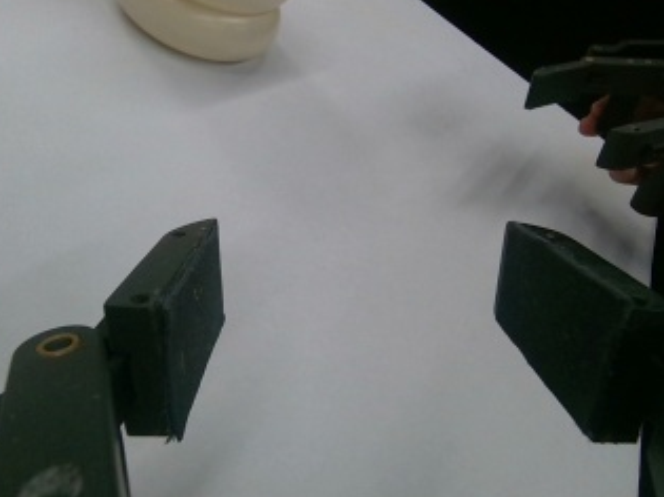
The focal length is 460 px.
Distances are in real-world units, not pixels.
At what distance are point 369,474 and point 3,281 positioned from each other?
14.6 cm

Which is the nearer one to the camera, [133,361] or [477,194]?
[133,361]

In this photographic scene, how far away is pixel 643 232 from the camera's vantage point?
402mm

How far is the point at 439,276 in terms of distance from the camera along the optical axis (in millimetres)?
253

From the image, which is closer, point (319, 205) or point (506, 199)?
point (319, 205)

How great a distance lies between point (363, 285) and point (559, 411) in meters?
0.118

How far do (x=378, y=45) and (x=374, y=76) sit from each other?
0.058 m

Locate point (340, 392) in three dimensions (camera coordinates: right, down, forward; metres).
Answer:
(0.003, 0.058, 0.184)

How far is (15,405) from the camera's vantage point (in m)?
0.055

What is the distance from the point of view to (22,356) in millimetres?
65

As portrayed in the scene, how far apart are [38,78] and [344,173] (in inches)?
6.34

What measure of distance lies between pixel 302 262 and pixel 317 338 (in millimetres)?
39

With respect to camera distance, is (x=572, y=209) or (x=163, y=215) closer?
(x=163, y=215)

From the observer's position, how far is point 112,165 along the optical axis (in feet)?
0.650

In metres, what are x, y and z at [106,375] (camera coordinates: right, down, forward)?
(-0.031, 0.018, 0.062)

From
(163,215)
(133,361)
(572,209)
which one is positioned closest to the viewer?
(133,361)

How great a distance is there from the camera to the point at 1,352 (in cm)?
13.7

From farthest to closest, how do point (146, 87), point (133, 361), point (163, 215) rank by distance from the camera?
1. point (146, 87)
2. point (163, 215)
3. point (133, 361)

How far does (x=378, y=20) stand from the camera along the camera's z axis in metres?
0.431

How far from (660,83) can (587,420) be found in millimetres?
293

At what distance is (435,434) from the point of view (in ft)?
0.632

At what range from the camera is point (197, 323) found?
0.285 ft

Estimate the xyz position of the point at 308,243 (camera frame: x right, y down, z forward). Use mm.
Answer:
(-12, -3, 224)
